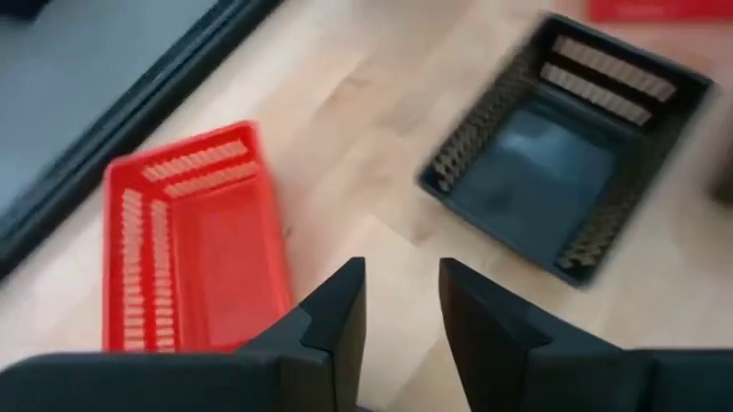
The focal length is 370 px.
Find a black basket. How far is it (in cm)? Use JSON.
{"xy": [543, 167], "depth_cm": 26.6}
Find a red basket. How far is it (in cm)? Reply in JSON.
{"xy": [197, 290], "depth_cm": 26.8}
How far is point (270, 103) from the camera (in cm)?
31.5
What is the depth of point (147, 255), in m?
0.254
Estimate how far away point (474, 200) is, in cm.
26.4
